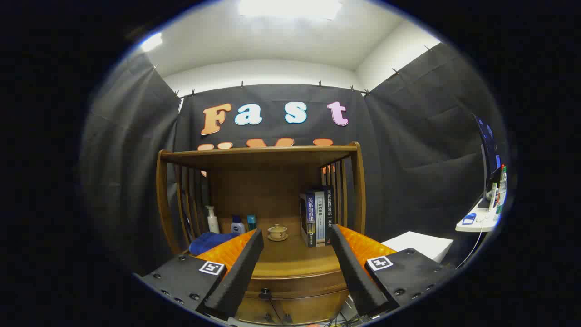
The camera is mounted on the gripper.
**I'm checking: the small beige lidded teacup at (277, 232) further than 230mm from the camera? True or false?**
true

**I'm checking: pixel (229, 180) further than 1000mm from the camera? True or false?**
false

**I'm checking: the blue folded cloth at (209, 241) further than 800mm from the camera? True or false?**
false

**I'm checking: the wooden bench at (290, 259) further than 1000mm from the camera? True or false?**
false

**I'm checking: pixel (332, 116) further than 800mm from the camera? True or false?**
true

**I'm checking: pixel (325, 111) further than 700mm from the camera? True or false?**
true

